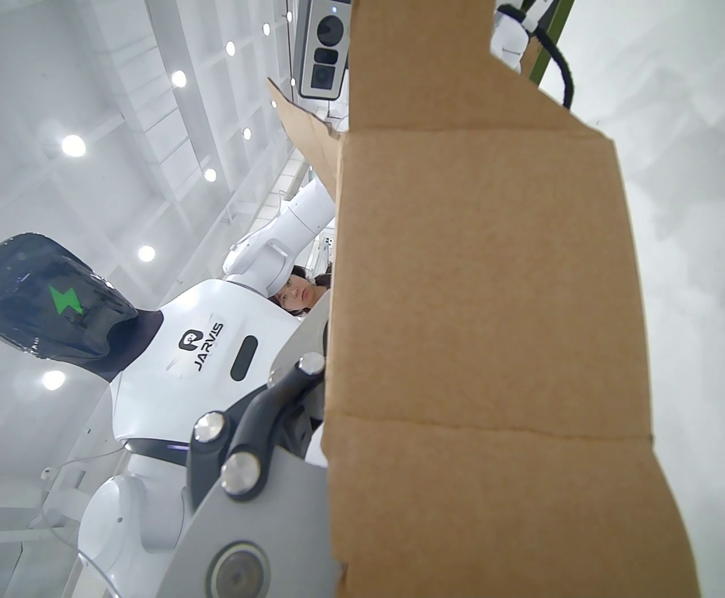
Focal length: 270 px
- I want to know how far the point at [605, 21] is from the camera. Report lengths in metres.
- Roughly 0.30 m from the viewpoint.
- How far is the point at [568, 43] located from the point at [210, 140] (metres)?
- 6.07 m
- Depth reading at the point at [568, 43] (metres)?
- I'd say 0.38 m.
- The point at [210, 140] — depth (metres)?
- I'd estimate 5.05 m.
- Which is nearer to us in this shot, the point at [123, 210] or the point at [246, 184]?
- The point at [123, 210] is in front.
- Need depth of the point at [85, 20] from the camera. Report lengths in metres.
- 2.80 m.
